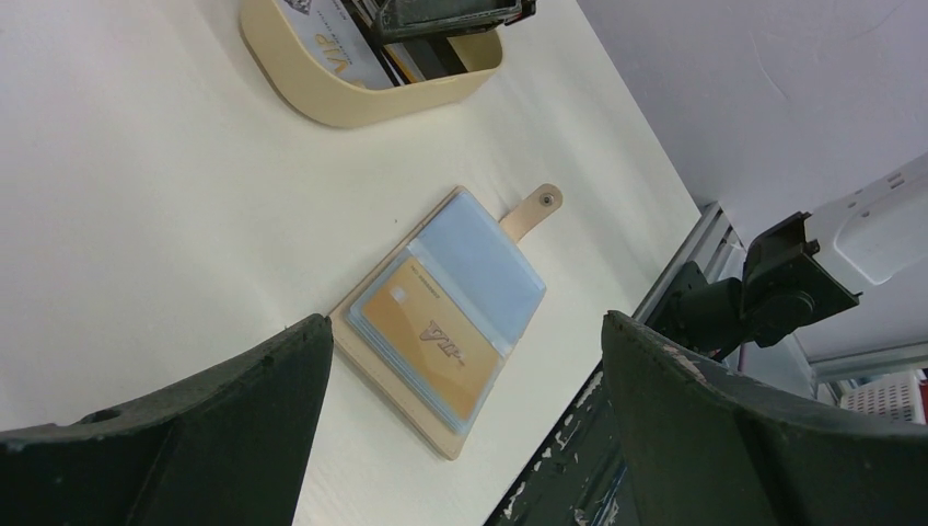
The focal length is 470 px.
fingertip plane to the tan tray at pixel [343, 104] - 15.7 cm
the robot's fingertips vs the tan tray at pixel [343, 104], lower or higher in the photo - Lower
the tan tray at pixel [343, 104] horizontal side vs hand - Left
